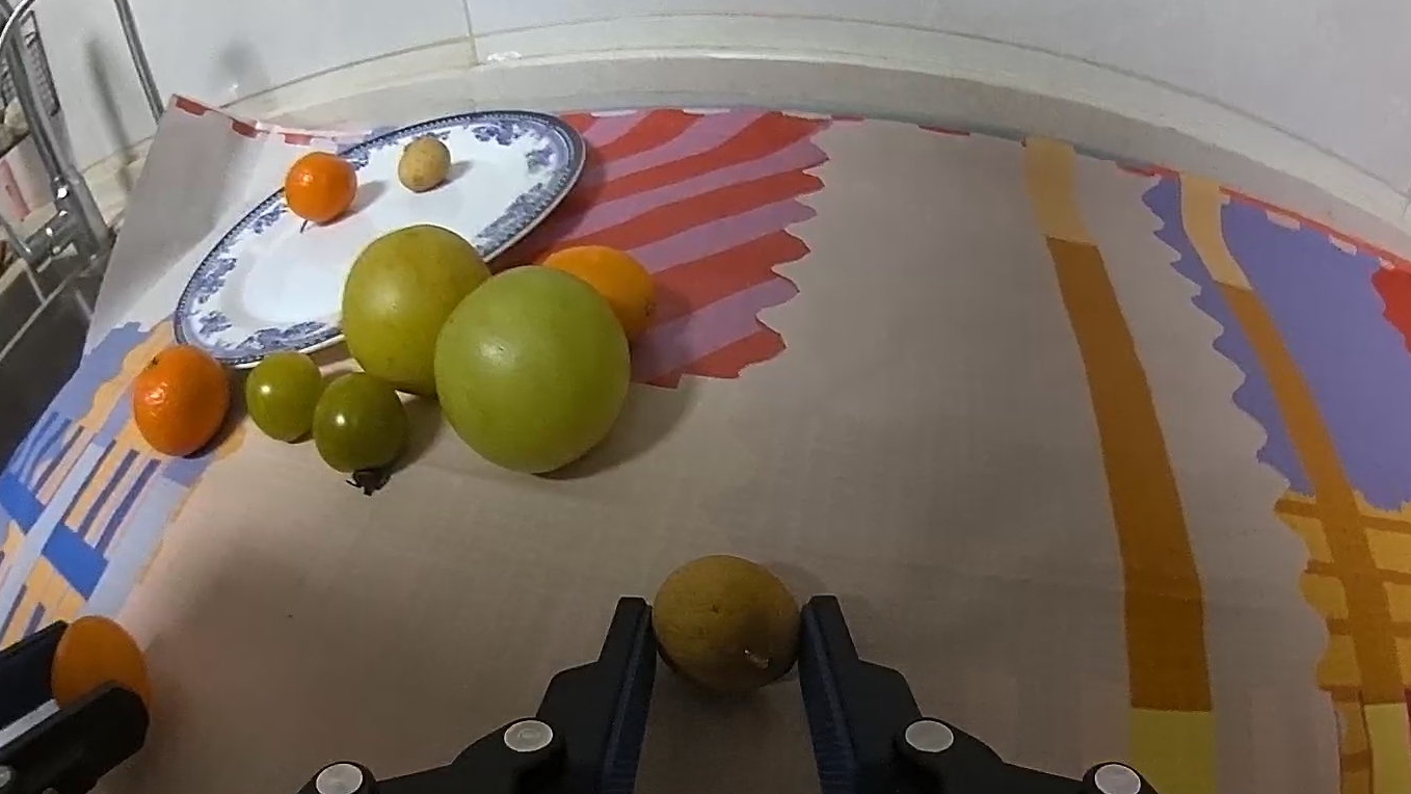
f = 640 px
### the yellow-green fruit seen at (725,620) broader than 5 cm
no

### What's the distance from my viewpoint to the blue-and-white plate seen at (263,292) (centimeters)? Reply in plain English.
The estimated depth of the blue-and-white plate seen at (263,292) from the camera is 23.7 cm.

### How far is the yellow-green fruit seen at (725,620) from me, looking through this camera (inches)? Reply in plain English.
The yellow-green fruit seen at (725,620) is at a depth of 4.2 in.

